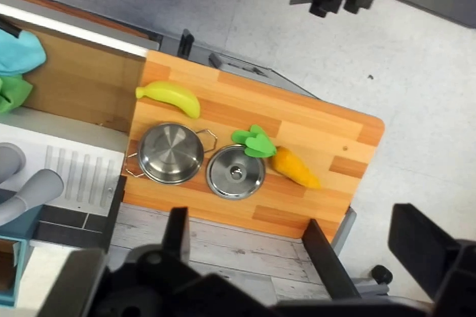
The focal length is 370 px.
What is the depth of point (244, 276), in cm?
52.6
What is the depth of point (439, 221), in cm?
132.4
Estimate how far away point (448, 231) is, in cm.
134.4
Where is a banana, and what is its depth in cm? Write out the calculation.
Location: (161, 90)
Opposite edges: (144, 86), (200, 106)
Size in the image = √((200 − 144)² + (106 − 86)²) = 59 px
True size ≈ 8.0 cm
Distance = focal length × true size / size in the image = 370 × 8.0 / 59 = 50.2 cm
